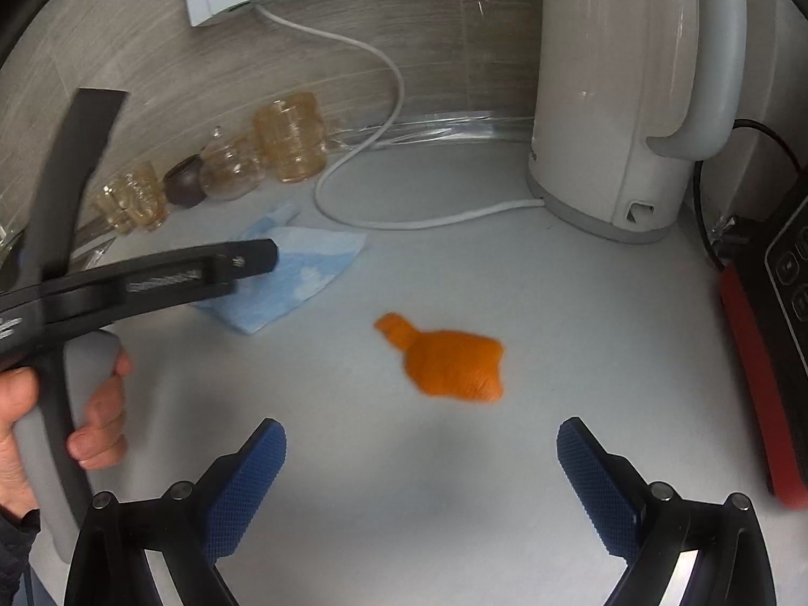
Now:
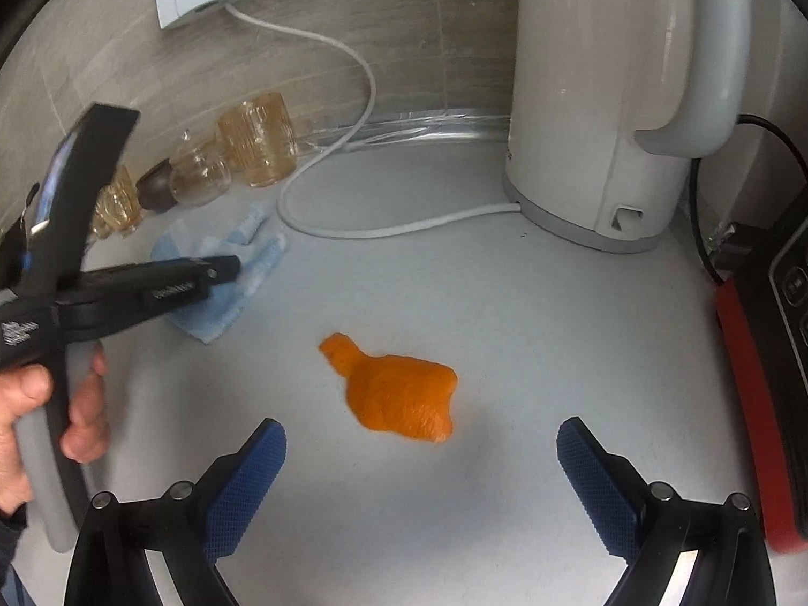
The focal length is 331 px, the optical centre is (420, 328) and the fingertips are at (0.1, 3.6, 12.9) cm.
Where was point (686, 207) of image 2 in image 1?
[691, 202]
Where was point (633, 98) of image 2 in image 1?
[645, 106]
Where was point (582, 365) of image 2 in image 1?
[607, 343]
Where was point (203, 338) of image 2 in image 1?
[246, 329]
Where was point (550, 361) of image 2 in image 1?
[580, 338]
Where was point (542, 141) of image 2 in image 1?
[564, 143]
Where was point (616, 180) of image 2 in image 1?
[631, 178]
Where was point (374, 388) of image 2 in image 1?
[432, 358]
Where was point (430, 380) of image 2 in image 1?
[482, 349]
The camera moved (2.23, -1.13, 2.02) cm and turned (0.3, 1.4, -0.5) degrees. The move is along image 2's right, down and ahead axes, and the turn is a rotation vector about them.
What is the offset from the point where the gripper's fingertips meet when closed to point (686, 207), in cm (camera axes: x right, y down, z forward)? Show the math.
In image 1: (691, 202)
Lens distortion: too large to triangulate
Estimated depth ≈ 19.4 cm
Right of the camera ≈ 22.2 cm
Down from the camera ≈ -10.1 cm
From the fingertips = (right, down, depth) − fingertips = (22.2, -10.1, 19.4) − (0.1, 3.6, 12.9) = (22.1, -13.7, 6.5) cm
Between the fingers? no
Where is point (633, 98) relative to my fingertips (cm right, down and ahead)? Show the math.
In image 1: (645, 106)
Lens distortion: too large to triangulate
Estimated depth ≈ 11.1 cm
Right of the camera ≈ 11.0 cm
Down from the camera ≈ -11.9 cm
From the fingertips = (right, down, depth) − fingertips = (11.0, -11.9, 11.1) − (0.1, 3.6, 12.9) = (10.9, -15.5, -1.8) cm
Between the fingers? no
